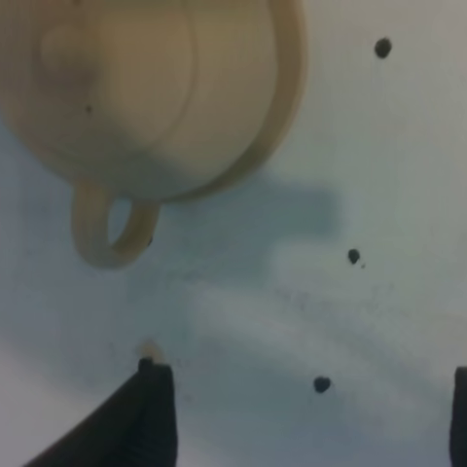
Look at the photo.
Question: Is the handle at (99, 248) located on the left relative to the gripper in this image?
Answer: yes

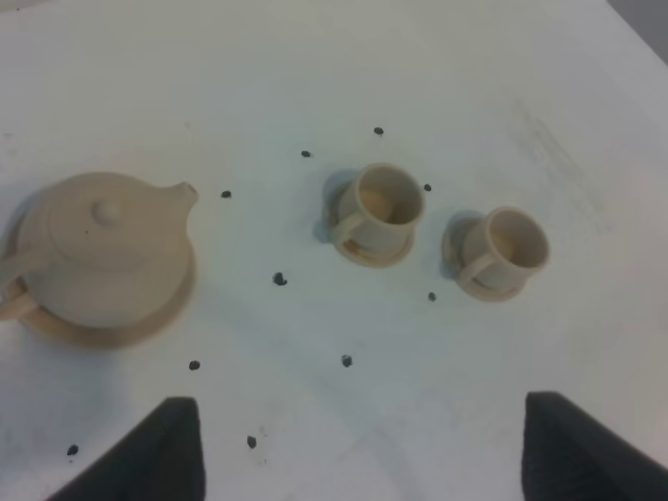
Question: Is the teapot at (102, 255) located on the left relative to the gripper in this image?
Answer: yes

